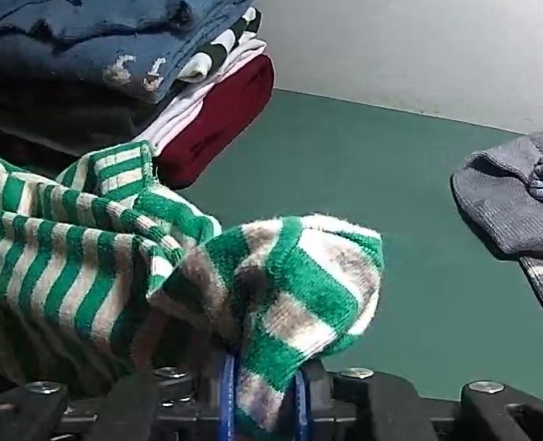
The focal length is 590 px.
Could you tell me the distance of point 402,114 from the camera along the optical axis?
1.895 ft

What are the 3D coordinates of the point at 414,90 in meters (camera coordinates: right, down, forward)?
(0.143, -0.128, 0.571)

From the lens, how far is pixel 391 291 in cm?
39.3

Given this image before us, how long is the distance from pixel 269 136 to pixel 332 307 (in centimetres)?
44.7

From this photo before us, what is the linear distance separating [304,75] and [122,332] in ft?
1.574

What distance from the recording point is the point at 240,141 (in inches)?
21.85

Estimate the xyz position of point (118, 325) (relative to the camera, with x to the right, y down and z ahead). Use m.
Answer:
(-0.049, 0.034, 0.184)

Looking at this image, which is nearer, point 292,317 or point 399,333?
point 292,317

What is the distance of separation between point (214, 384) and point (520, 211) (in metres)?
0.359

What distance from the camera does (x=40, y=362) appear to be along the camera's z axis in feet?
0.794

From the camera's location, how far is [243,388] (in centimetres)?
12.0

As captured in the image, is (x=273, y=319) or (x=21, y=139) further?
(x=21, y=139)

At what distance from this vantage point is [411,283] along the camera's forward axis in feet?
1.303

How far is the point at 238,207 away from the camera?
0.477 m

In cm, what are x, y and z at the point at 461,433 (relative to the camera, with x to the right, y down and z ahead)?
(3.1, 3.5, 9.0)

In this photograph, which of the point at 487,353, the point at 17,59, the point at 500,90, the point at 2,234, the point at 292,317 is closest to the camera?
the point at 292,317

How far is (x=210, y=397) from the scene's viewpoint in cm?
10.2

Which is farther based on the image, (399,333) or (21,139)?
(21,139)

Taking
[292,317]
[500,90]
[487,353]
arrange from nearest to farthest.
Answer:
[292,317] → [487,353] → [500,90]

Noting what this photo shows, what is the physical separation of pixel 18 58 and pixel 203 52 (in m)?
0.159

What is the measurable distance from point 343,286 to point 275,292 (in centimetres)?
1.4

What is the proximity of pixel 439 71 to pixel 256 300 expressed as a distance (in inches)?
18.93

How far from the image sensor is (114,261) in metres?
0.202
